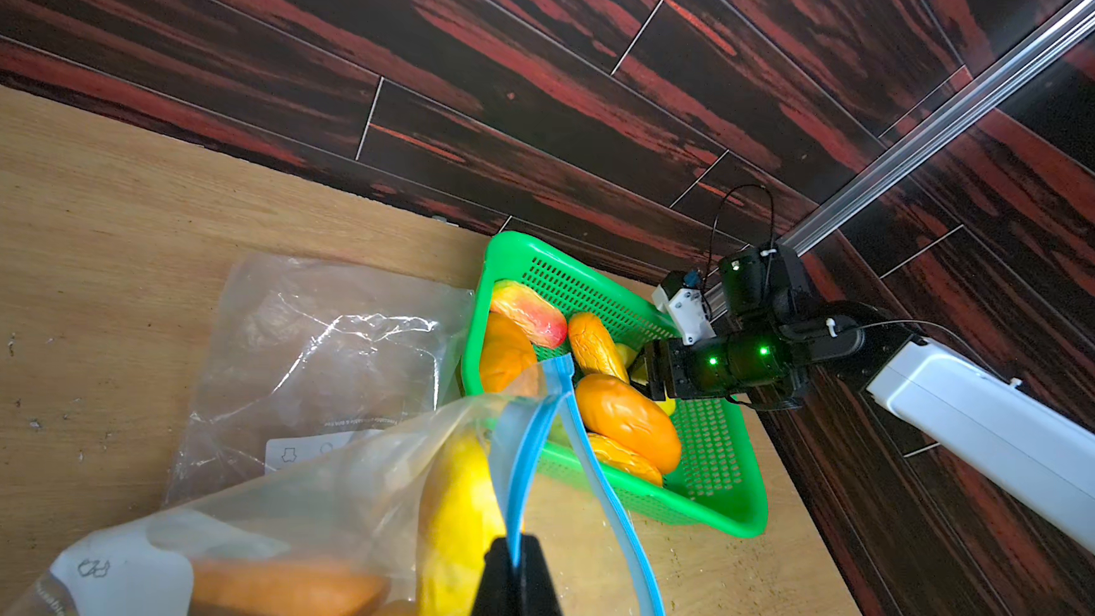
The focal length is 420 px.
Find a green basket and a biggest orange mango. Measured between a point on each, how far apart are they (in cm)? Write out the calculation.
Green basket: at (712, 492), depth ≈ 49.3 cm
Biggest orange mango: at (619, 413), depth ≈ 45.6 cm
Offset across the image ≈ 15.0 cm
Depth offset = 49.3 − 45.6 = 3.7 cm
Straight-line distance = √(offset across the image² + depth offset²) = √(15.0² + 3.7²) = 15.4 cm
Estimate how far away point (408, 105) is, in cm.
46.9
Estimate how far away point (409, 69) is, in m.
0.438
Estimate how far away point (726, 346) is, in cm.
42.6
